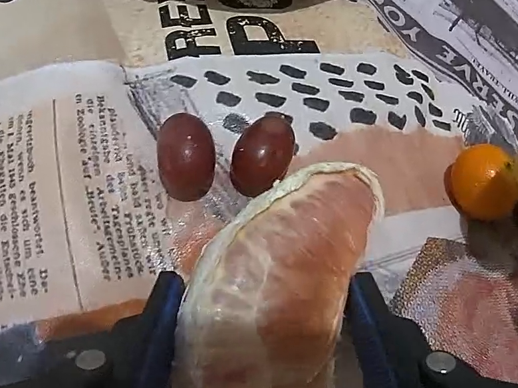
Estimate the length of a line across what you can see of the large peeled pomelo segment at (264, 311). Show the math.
Physical size ~ 4.0 cm
Endpoints: (186, 294), (339, 328)
Apparent size = sqrt((339 - 186)**2 + (328 - 294)**2) = 157 px
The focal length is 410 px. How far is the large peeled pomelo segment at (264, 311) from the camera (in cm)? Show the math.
Distance = focal length * physical size / apparent size = 410 * 4.0 / 157 = 10.4 cm
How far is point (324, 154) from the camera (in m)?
0.15
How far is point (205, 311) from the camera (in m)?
0.10
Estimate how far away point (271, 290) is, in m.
0.10
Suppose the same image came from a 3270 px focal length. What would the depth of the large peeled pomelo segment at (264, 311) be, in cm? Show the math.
Distance = focal length * physical size / apparent size = 3270 * 4.0 / 157 = 83.3 cm
